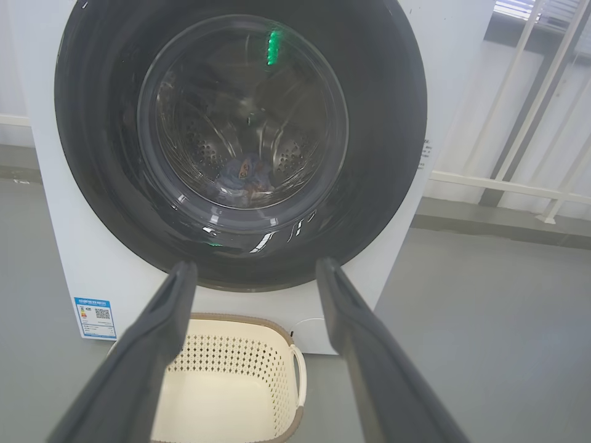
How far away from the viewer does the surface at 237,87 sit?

41.2 cm

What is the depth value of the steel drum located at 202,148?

46.1 cm

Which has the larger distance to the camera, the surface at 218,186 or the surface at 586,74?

the surface at 586,74

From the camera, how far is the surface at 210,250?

46.4 cm

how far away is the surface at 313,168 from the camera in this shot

46.0 cm

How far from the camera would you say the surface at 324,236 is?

46.1 cm

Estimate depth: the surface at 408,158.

40.6 cm

